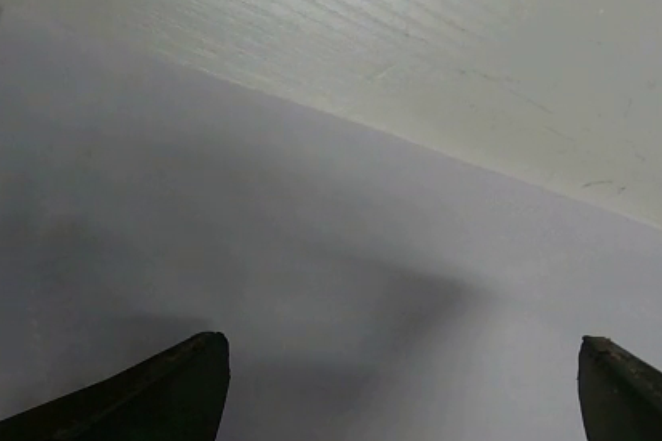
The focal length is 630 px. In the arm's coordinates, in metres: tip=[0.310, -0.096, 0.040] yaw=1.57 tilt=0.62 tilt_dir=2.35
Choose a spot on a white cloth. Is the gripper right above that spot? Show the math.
White cloth: pixel (404, 295)
Going straight down, the gripper lands at: (357, 299)
Error right in the picture ≈ 0.014 m
Error up in the picture ≈ -0.002 m
Picture right, in the arm's axes = (cos(yaw), sin(yaw)) = (cos(1.57), sin(1.57)) = (0.001, 1.000)
Picture up, in the arm's axes = (-sin(yaw), cos(yaw)) = (-1.000, 0.001)
Move = error right × picture right + error up × picture up = 0.014 × (0.001, 1.000) + (-0.002) × (-1.000, 0.001) = (0.002, 0.014) m
Goal = tip + move = (0.310, -0.096) + (0.002, 0.014) = (0.312, -0.082) m
Length of the move = √(0.002² + 0.014²) = 0.014 m
Lined up (within 0.02 m)? 0.014 < 0.02, so yes
